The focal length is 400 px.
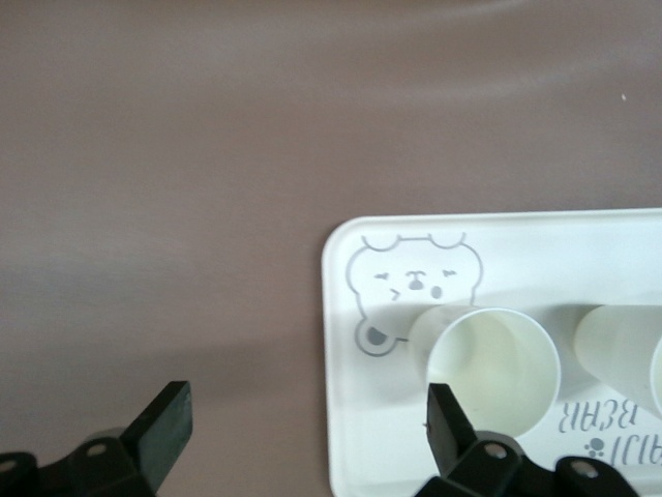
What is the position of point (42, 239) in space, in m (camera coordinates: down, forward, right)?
(-0.010, 0.288, -0.211)

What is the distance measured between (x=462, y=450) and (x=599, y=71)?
12.95 inches

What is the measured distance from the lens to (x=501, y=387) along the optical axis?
0.900ft

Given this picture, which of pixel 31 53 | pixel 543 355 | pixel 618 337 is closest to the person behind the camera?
pixel 543 355

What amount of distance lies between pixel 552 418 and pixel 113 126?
0.397 meters

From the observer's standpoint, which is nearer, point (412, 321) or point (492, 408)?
point (492, 408)

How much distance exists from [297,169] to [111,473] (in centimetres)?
23.5

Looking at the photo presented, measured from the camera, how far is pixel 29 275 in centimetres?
28.7

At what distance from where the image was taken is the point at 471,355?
11.86 inches

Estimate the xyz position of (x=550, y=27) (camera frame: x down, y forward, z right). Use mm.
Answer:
(-175, 309, 168)

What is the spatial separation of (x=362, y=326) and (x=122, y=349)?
0.177 m

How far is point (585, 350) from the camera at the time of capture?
290mm

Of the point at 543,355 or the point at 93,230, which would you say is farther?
the point at 93,230

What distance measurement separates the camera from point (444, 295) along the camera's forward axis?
30.2 cm

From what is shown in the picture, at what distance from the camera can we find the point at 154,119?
29.2 cm

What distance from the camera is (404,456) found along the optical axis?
0.300 meters

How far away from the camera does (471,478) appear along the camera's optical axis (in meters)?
0.093

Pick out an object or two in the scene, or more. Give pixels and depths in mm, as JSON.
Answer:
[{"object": "bear-side cup", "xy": [494, 357], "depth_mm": 296}]
